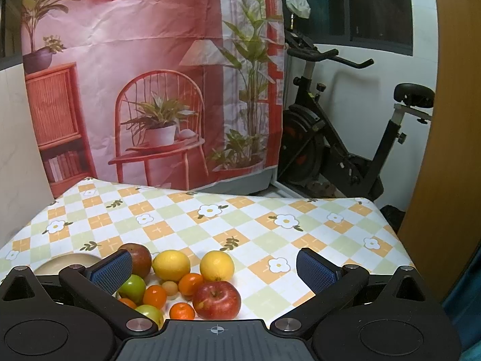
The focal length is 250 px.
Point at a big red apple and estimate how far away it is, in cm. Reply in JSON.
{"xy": [215, 300], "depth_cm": 31.6}
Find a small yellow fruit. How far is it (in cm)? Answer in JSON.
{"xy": [217, 267], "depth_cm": 38.0}
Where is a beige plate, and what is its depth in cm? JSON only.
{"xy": [51, 267], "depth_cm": 40.1}
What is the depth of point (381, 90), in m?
1.120
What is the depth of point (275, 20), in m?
1.101
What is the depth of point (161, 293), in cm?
35.7
